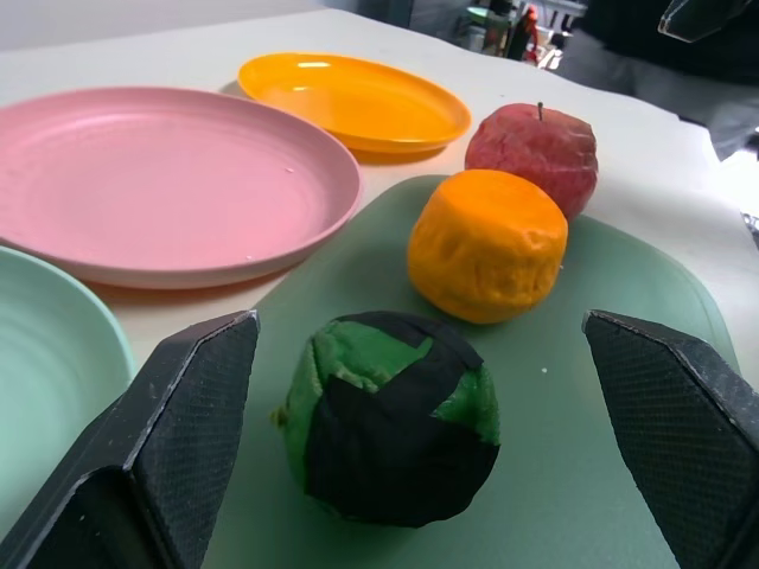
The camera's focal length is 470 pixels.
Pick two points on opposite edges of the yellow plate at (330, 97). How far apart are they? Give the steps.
True size ≈ 19.0 cm
Opposite edges: (238, 74), (465, 131)
Apparent size = √((465 − 238)² + (131 − 74)²) = 234 px
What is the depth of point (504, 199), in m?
0.197
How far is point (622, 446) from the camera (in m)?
0.086
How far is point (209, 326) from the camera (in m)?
0.084
